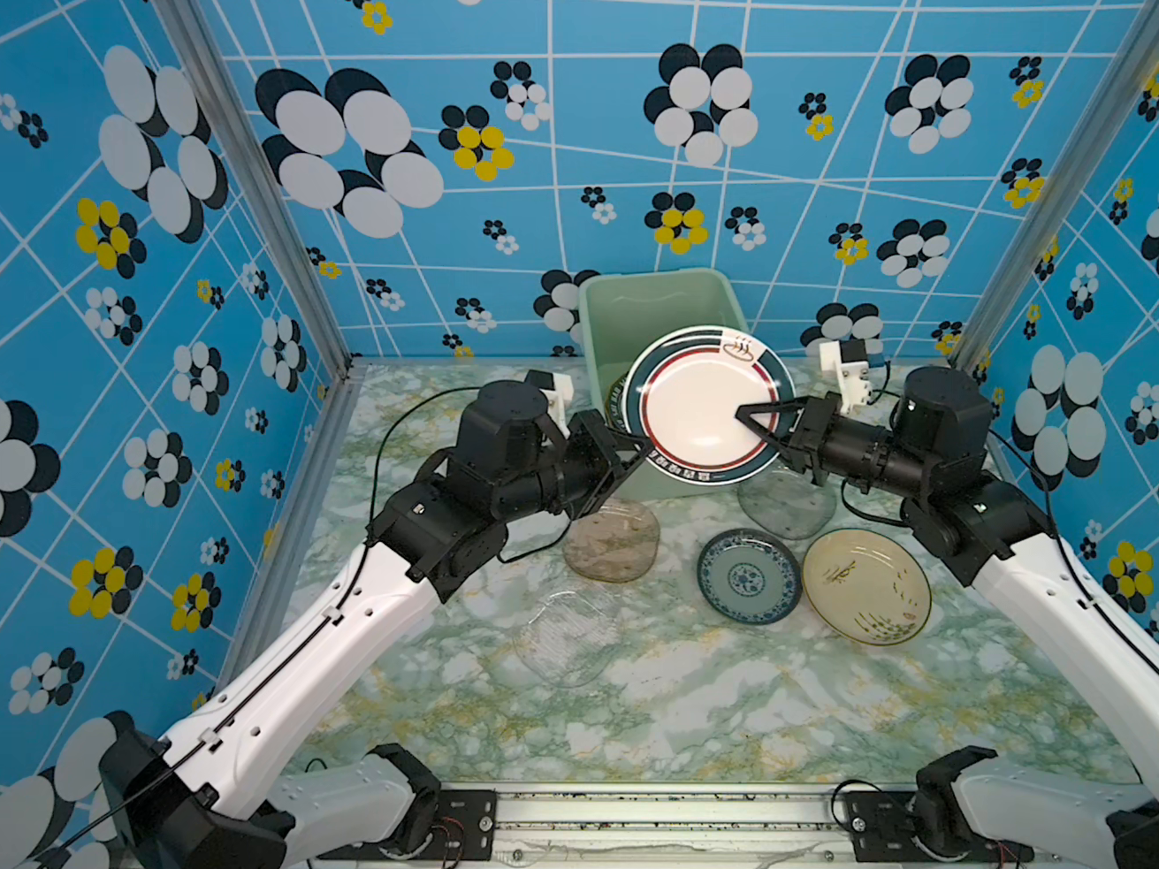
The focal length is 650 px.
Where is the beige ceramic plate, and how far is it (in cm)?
(864, 583), 94.1 cm
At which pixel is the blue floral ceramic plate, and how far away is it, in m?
(749, 575), 0.953 m
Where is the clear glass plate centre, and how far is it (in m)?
(569, 637), 0.900 m
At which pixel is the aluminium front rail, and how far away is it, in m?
(746, 841), 0.750 m
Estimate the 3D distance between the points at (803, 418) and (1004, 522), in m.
0.19
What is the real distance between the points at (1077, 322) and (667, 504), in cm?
67.3
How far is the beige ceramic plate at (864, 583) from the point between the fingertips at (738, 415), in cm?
41.5
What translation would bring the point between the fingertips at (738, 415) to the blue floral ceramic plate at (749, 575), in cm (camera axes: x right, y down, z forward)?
6.6, 23.3, 25.9
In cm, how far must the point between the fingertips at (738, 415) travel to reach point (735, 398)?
2.1
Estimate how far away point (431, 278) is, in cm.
113.9
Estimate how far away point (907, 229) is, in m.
1.05
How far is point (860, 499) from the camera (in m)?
1.04
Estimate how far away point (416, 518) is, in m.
0.50
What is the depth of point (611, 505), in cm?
102.8
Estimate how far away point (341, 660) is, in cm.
43.6
